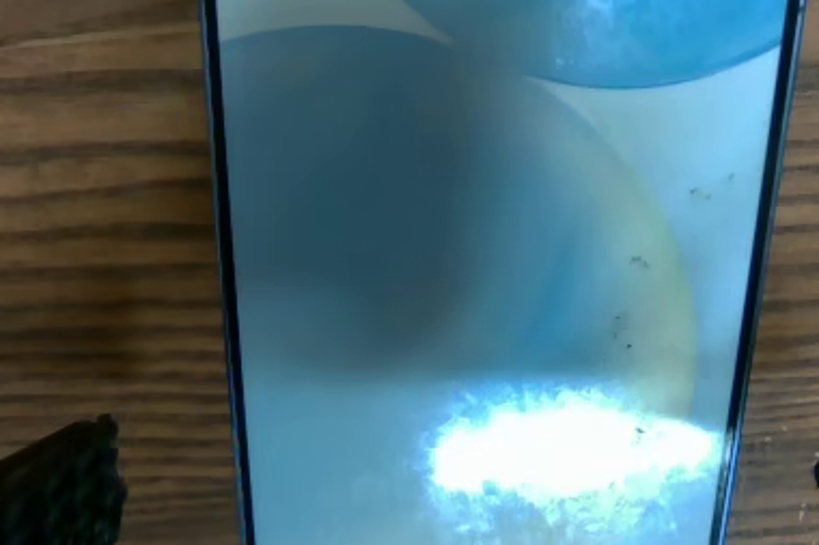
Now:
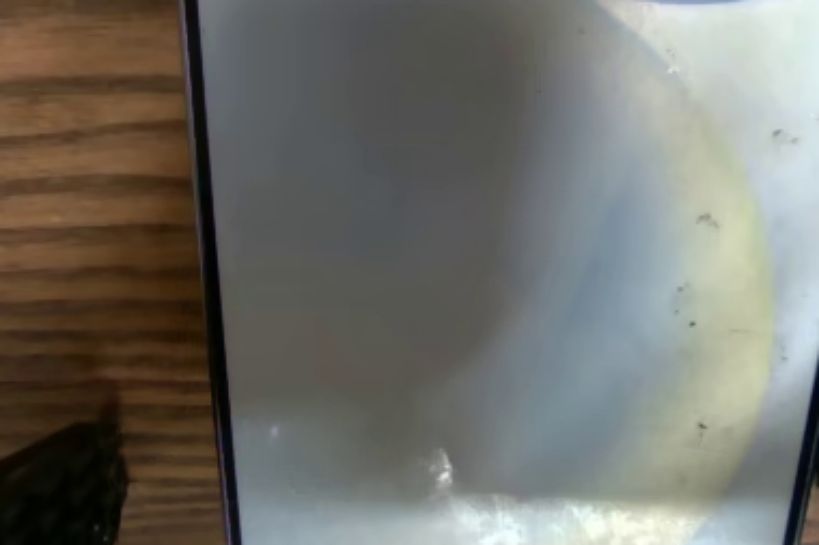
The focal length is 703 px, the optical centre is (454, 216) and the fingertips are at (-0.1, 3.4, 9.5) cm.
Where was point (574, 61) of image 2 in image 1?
[526, 134]
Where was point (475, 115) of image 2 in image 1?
[445, 177]
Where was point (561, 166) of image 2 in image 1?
[516, 219]
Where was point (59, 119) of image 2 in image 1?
[102, 177]
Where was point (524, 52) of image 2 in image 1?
[485, 127]
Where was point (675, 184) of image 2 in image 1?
[611, 233]
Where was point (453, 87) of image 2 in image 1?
[428, 155]
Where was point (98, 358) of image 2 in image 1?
[132, 375]
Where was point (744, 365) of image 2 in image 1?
[672, 380]
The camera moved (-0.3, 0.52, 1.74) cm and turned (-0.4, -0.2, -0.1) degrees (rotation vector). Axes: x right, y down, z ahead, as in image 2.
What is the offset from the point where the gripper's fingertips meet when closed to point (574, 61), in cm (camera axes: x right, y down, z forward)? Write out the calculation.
In image 1: (526, 134)
Lens distortion: small
Corrected for the turn = (526, 134) rotated by (0.4, 0.2, 0.1) degrees = (529, 129)
Parallax in y = 129 − 61 = 68 px
Pixels from centre = 129 − 216 = -87 px
Depth = (focal length × move down − pixels from centre × move ahead) ÷ parallax = (703 × 0.52 − (-87) × 1.74) ÷ 68 = (365.56 − (-151.38)) ÷ 68 = 516.94 ÷ 68 = 7.6 cm
Right of the camera = (x − centre x) × depth ÷ focal length = (574 − 454) × 7.6 ÷ 703 = 1.3 cm
Down from the camera = (y − centre y) × depth ÷ focal length = (61 − 216) × 7.6 ÷ 703 = -1.7 cm
From the fingertips = (right, down, depth) − fingertips = (1.3, -1.7, 7.6) − (-0.1, 3.4, 9.5) = (1.4, -5.1, -1.9) cm
Between the fingers? no
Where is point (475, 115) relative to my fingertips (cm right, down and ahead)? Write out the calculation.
In image 1: (445, 177)
Lens distortion: small
Corrected for the turn = (445, 177) rotated by (0.4, 0.2, 0.1) degrees = (448, 172)
Parallax in y = 172 − 115 = 57 px
Pixels from centre = 172 − 216 = -44 px
Depth = (focal length × move down − pixels from centre × move ahead) ÷ parallax = (703 × 0.52 − (-44) × 1.74) ÷ 57 = (365.56 − (-76.56)) ÷ 57 = 442.12 ÷ 57 = 7.8 cm
Right of the camera = (x − centre x) × depth ÷ focal length = (475 − 454) × 7.8 ÷ 703 = 0.2 cm
Down from the camera = (y − centre y) × depth ÷ focal length = (115 − 216) × 7.8 ÷ 703 = -1.1 cm
From the fingertips = (right, down, depth) − fingertips = (0.2, -1.1, 7.8) − (-0.1, 3.4, 9.5) = (0.3, -4.5, -1.7) cm
Between the fingers? no
